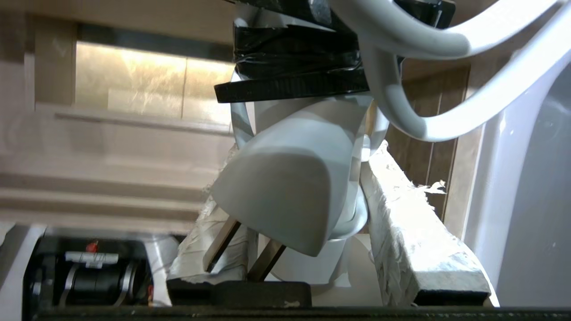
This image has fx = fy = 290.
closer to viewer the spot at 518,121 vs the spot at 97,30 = the spot at 518,121
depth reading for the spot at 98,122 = 68.6 centimeters
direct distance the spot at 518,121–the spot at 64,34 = 93.1 centimeters
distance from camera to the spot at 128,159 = 70.9 centimeters
